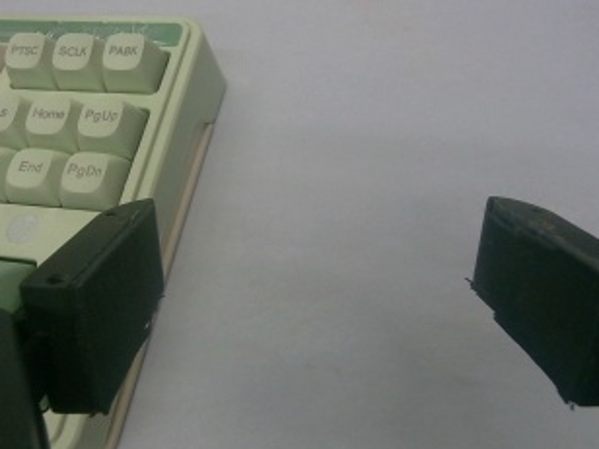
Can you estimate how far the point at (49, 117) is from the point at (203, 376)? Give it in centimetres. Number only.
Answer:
9.6
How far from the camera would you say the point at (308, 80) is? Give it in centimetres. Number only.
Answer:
18.3
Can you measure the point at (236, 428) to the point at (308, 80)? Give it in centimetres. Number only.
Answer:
13.8
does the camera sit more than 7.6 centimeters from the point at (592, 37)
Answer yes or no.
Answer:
yes
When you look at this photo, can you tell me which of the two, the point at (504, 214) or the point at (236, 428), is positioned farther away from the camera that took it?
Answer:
point at (236, 428)
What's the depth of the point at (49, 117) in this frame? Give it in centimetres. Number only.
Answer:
13.3
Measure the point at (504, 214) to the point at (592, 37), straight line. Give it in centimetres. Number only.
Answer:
14.7
